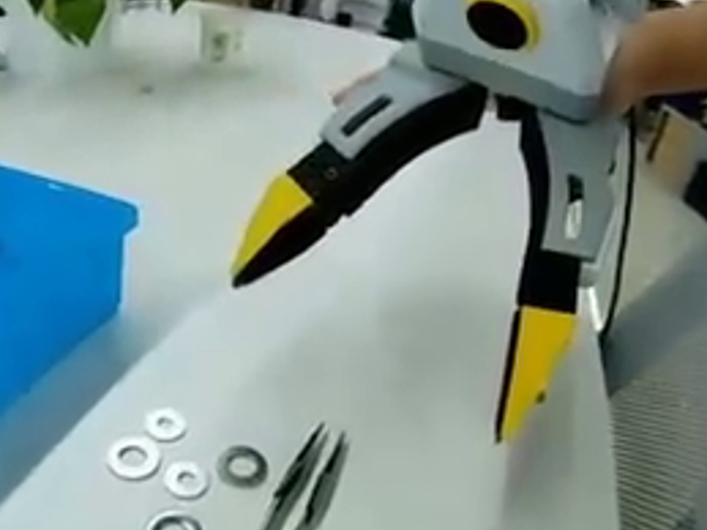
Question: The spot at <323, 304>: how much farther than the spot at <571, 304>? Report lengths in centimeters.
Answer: 10 centimeters

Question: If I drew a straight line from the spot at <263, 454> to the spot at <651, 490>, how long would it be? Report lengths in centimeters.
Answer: 21 centimeters

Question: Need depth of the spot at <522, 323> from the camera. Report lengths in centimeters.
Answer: 21 centimeters

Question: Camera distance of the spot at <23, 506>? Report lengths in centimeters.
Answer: 16 centimeters

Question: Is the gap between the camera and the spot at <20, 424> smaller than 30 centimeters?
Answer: Yep

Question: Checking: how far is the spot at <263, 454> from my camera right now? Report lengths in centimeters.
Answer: 21 centimeters

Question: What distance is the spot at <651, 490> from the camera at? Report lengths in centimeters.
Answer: 26 centimeters

